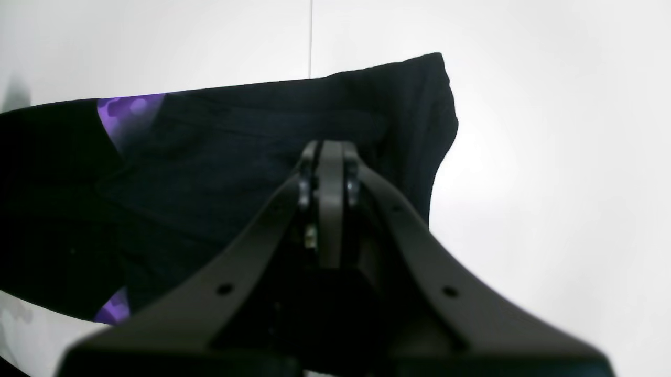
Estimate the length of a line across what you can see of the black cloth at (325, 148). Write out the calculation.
Physical size ≈ 26.0 cm
Edges: (104, 216), (454, 110)
Apparent size = √((454 − 104)² + (216 − 110)²) = 366 px
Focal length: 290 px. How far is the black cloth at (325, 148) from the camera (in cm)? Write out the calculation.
Depth = focal length × physical size / apparent size = 290 × 26.0 / 366 = 20.6 cm
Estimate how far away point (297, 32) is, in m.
0.211
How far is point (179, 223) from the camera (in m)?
0.203
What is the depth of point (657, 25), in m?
0.165
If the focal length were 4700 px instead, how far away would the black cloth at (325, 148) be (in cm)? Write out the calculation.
Depth = focal length × physical size / apparent size = 4700 × 26.0 / 366 = 333.9 cm
